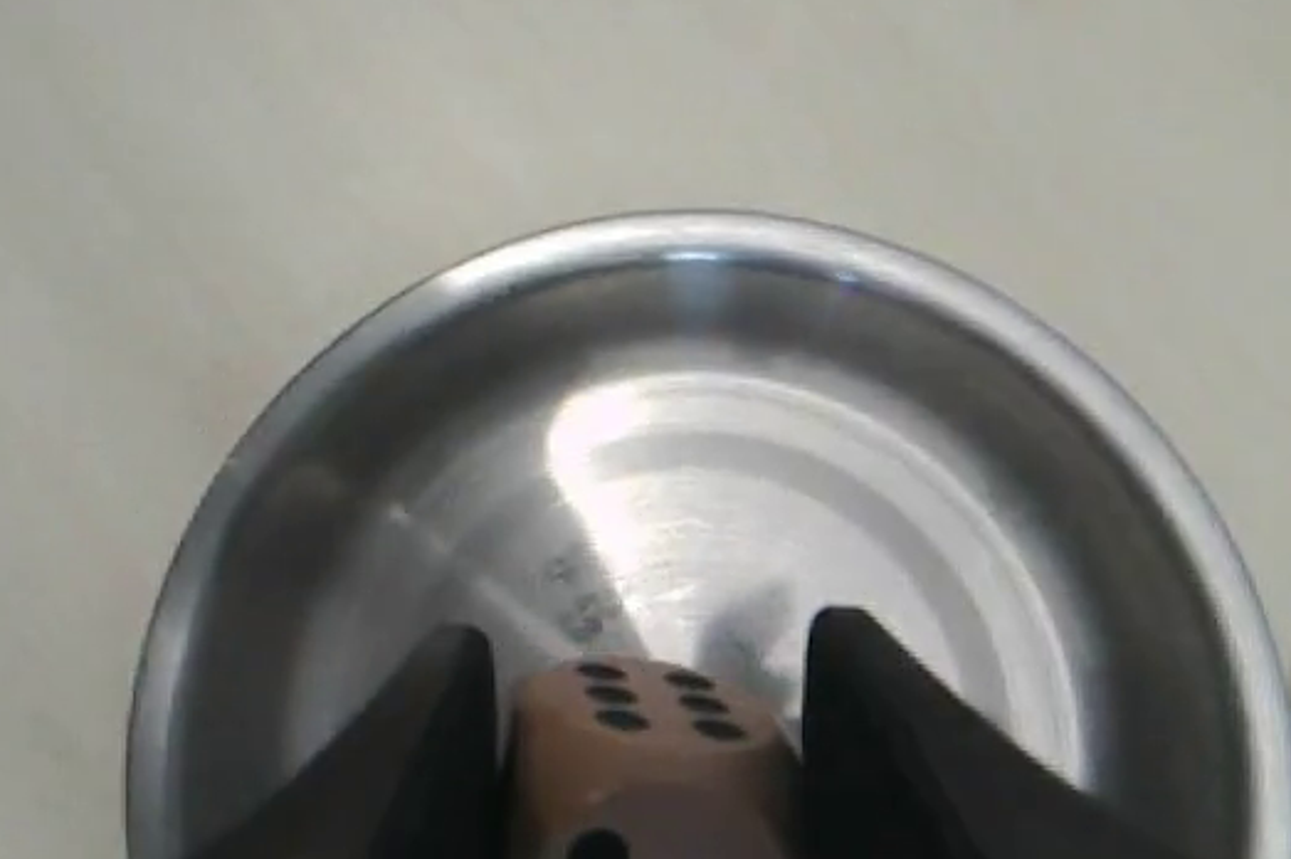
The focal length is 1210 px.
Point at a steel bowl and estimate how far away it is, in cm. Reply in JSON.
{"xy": [643, 435], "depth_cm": 23.0}
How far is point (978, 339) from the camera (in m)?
0.20
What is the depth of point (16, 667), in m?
0.24
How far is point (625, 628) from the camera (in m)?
0.23
